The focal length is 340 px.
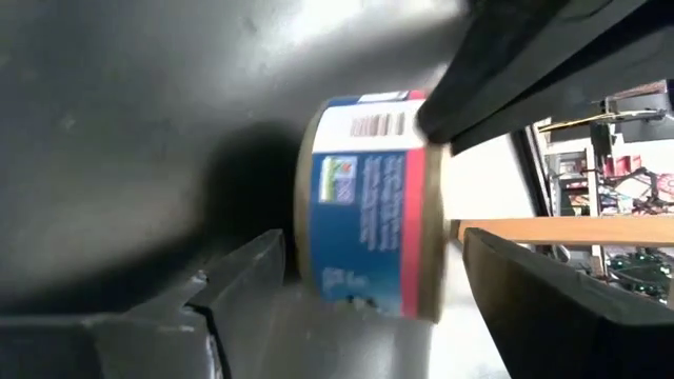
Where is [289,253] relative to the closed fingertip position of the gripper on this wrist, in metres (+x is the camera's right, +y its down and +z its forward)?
(-0.030, 0.008, 0.033)

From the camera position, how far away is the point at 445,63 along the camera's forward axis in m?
0.316

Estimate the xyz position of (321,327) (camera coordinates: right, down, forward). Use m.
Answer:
(-0.006, 0.063, 0.157)

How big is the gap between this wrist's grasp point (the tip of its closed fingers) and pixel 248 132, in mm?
64

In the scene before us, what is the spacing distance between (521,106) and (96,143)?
0.366ft

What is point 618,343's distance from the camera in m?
0.053

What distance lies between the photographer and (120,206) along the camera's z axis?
3.73 inches

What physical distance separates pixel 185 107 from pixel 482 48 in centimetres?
9.1

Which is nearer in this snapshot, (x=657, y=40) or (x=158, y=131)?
(x=657, y=40)

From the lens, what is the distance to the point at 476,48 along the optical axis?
0.088 metres

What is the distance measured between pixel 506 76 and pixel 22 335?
94mm

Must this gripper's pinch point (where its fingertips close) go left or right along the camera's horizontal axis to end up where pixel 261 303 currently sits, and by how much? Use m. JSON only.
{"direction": "left", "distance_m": 0.030}

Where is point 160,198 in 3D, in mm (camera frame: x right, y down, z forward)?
(-53, 3, 104)

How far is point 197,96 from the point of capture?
0.116 meters

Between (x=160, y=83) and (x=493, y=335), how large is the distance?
121 mm

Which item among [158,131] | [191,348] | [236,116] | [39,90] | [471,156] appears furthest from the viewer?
[471,156]

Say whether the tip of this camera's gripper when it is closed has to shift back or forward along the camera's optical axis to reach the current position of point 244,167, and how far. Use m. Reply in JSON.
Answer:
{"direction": "forward", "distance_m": 0.020}

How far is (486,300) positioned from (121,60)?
122 mm

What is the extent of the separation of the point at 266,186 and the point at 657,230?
0.243 metres

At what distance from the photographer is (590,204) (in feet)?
8.908

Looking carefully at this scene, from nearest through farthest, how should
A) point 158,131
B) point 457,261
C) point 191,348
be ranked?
point 191,348 < point 158,131 < point 457,261

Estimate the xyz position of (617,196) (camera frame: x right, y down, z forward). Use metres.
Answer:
(2.225, 0.049, 2.671)

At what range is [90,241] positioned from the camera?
89mm

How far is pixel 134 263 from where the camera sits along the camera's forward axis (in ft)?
0.317

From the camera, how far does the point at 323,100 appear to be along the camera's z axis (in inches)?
6.70

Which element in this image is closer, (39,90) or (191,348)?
(191,348)
